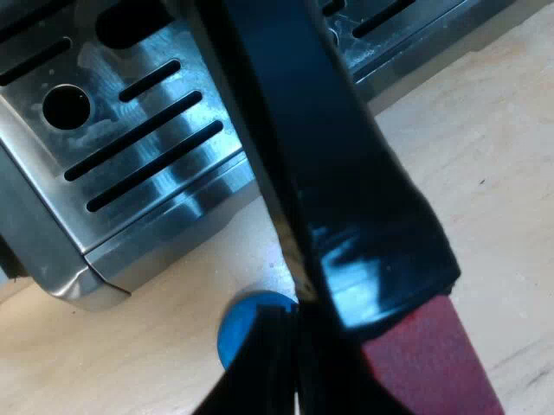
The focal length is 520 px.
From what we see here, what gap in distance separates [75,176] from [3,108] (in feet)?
0.13

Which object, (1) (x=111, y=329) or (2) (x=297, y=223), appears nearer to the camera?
(2) (x=297, y=223)

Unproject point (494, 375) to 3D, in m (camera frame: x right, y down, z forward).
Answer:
(0.123, 0.091, 0.310)

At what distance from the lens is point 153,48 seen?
232 millimetres

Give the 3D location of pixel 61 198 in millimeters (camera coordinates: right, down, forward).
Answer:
(-92, -9, 220)

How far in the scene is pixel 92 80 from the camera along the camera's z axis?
8.91 inches

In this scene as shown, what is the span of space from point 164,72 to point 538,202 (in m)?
0.23

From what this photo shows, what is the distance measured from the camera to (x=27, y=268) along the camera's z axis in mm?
216

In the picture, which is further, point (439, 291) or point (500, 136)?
point (500, 136)

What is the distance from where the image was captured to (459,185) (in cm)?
31.5

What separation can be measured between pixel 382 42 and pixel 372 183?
0.604 ft

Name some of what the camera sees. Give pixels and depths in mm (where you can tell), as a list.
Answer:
- blue tamper (249, 322)
- counter (485, 173): 319 mm

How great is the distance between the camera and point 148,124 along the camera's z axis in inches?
9.06

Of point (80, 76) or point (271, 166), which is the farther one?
point (80, 76)

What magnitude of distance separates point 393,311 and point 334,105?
36mm

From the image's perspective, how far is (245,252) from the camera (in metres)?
0.29

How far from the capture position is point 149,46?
0.761 feet

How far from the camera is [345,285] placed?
85 millimetres
